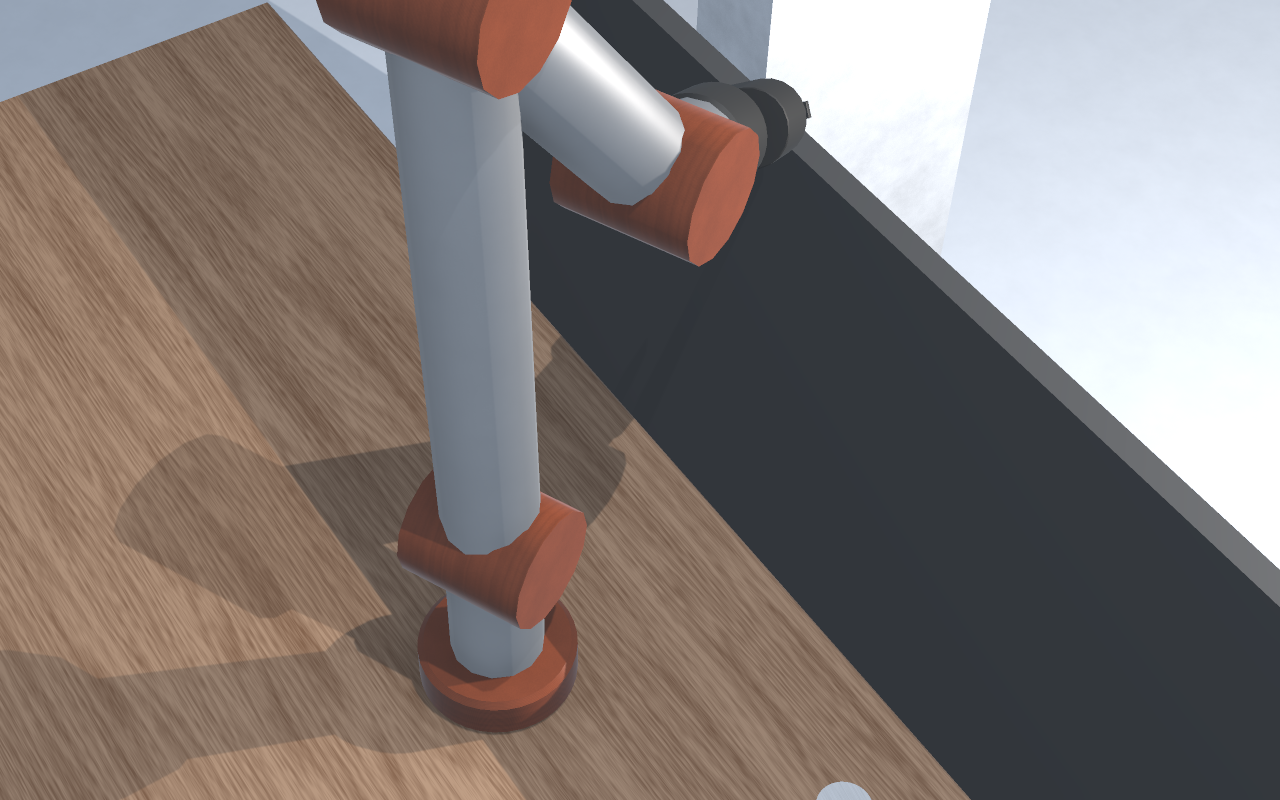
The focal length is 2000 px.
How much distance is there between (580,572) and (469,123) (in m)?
0.539

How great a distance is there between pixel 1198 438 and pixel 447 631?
1548mm

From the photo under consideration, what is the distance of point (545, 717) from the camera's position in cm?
133.1

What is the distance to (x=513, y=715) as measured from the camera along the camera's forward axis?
1.311m

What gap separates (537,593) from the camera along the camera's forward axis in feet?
4.043

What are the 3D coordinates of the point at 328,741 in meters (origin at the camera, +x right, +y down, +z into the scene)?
(-0.206, 0.226, 1.320)

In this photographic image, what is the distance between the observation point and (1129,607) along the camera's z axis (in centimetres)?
130.2

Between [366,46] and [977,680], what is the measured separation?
6.183 feet

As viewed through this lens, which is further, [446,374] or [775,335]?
[775,335]

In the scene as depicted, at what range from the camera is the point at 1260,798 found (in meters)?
1.267

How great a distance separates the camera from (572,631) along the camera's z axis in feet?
4.401

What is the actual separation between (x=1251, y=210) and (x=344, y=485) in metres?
1.853

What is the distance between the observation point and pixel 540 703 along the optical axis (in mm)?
1314

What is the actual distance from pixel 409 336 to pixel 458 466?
42.9cm

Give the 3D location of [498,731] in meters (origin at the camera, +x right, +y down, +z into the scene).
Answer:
(-0.094, 0.220, 1.323)

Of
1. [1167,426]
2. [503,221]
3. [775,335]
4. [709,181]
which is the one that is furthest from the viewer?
[1167,426]

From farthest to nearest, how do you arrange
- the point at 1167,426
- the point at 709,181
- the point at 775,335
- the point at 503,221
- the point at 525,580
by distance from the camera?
the point at 1167,426
the point at 775,335
the point at 525,580
the point at 709,181
the point at 503,221

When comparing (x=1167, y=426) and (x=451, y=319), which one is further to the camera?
(x=1167, y=426)

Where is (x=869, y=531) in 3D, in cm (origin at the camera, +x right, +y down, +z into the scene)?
(18.0, 10.3, 156.5)

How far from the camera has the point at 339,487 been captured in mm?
1460

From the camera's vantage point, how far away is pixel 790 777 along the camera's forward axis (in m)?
1.311

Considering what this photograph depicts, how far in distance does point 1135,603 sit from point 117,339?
79.1 cm
